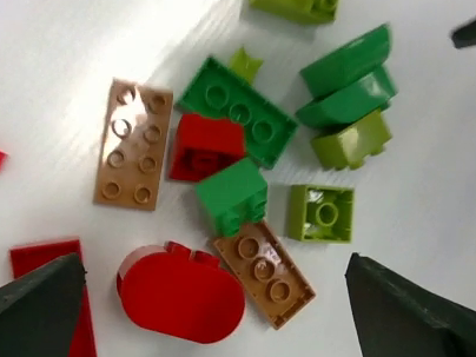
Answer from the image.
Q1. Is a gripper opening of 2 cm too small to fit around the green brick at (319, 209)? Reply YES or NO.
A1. YES

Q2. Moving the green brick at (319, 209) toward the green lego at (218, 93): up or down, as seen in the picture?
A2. up

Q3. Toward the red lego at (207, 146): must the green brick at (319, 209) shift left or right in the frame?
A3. left

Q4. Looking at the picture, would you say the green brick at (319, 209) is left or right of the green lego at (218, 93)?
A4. right

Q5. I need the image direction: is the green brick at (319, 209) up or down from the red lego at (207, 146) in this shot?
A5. down

